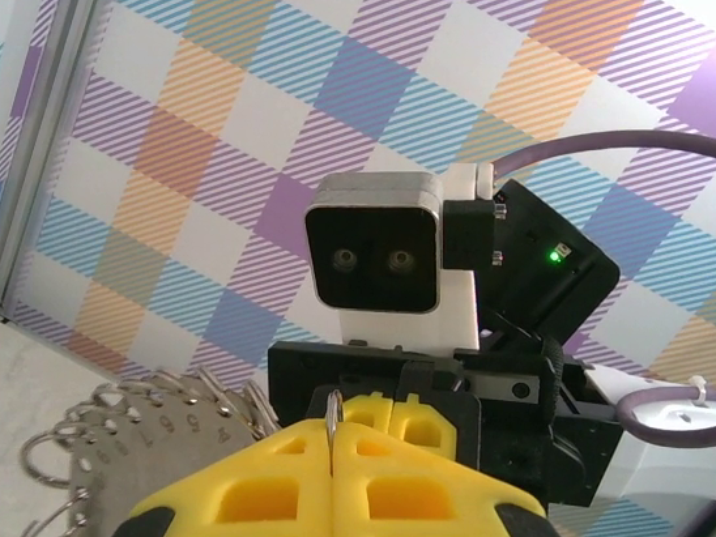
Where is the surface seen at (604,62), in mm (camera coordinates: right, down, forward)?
(268, -225, 565)

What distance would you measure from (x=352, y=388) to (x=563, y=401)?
149 mm

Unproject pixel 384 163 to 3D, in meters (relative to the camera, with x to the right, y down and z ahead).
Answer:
(0.032, -0.126, 0.618)

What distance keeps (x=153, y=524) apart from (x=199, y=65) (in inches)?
24.59

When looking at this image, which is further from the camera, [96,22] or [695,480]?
[96,22]

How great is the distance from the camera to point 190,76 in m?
0.601

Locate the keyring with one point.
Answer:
(140, 464)

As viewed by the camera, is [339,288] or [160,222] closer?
[339,288]

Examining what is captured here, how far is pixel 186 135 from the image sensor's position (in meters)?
0.624

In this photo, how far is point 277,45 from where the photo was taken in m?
0.583

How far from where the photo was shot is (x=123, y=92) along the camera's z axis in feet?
2.009

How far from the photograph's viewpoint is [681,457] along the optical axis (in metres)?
0.279

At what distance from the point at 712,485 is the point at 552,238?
173 mm

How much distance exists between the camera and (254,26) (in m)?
0.578

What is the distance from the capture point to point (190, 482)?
6.9cm

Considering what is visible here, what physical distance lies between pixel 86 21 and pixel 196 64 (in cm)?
13.4

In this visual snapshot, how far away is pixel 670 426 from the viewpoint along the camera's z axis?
10.82 inches
